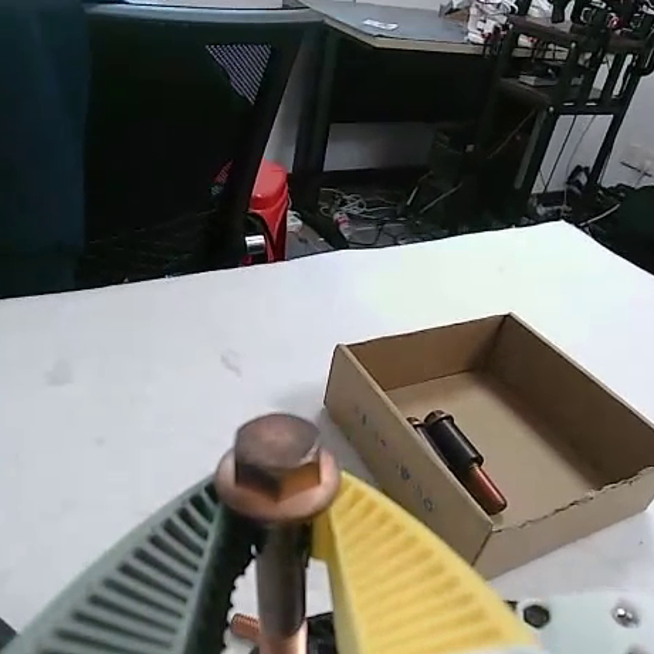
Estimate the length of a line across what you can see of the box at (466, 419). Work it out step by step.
Actual span ≈ 17.1 cm
Endpoints: (370, 342), (602, 527)
Span in pixels = sqrt((602 - 370)^2 + (527 - 342)^2) = 297 px
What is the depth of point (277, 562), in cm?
11.8
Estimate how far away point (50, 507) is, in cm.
33.4
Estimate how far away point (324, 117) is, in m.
2.226
